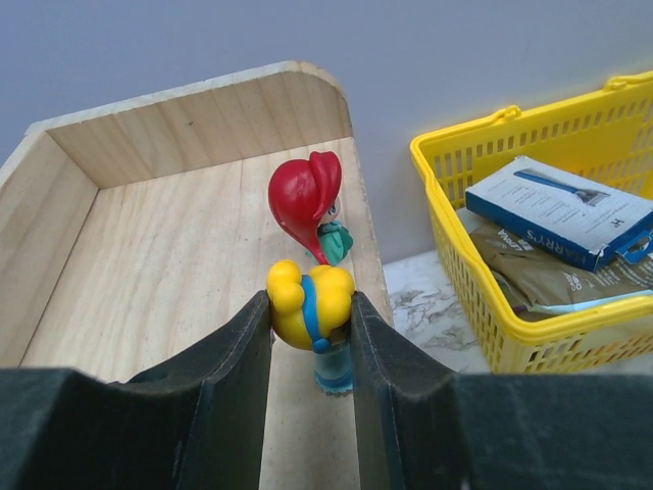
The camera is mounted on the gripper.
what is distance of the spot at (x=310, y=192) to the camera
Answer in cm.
16.9 centimetres
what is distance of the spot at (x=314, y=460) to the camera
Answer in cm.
14.4 centimetres
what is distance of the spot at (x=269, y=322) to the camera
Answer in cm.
13.1 centimetres
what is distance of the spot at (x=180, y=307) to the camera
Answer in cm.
20.1 centimetres
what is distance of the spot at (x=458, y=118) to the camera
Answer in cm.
54.6 centimetres
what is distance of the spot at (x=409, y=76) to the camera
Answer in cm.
49.0 centimetres
